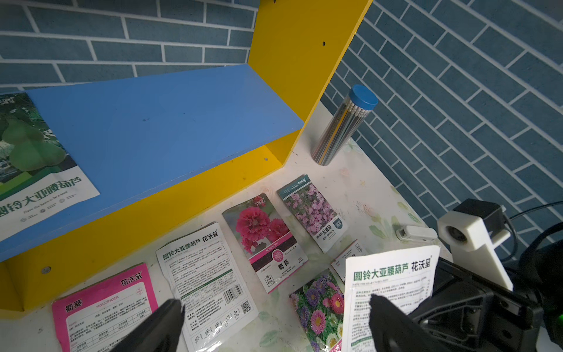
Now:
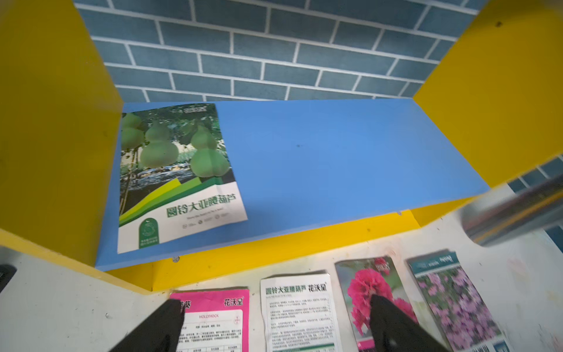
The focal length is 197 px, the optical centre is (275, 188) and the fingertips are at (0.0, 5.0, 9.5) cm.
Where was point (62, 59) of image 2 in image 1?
out of view
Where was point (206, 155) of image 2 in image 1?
[30, 148]
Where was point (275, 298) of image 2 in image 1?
[173, 259]
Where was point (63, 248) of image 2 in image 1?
out of view
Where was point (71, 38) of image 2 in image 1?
out of view
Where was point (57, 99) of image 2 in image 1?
out of view
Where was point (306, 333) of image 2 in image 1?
[208, 272]
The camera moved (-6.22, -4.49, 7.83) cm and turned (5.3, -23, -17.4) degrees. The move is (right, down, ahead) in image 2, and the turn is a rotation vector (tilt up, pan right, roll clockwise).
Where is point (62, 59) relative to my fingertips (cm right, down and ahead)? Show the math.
In image 1: out of view, so can't triangulate
Estimated depth ≈ 15.8 cm
Right of the camera ≈ -17.0 cm
Down from the camera ≈ -9.7 cm
From the fingertips = (right, down, depth) - fingertips = (-17.0, -9.7, 15.8) - (0.0, 5.0, 9.5) = (-17.0, -14.7, 6.3) cm
If I closed now, would that point be between the fingertips? no
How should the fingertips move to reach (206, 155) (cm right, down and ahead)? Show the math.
In image 1: (30, 148)
Lens distortion: small
Corrected for the turn = (30, 148) rotated by (-5.3, 23, 17.4) degrees = (184, 135)
Disparity in x = 184 - 206 = -22 px
Pixels from centre = 184 - 275 = -91 px
Depth = (focal length · move right - pixels from centre · move ahead) / disparity = (197 · (-6.22) - (-91) · 7.83) / (-22) = (-1225.34 - (-712.53)) / (-22) = -512.81 / (-22) = 23.3 cm
Right of the camera ≈ -8.1 cm
Down from the camera ≈ -3.6 cm
From the fingertips = (right, down, depth) - fingertips = (-8.1, -3.6, 23.3) - (0.0, 5.0, 9.5) = (-8.1, -8.6, 13.8) cm
If I closed now, would that point be between the fingertips? no
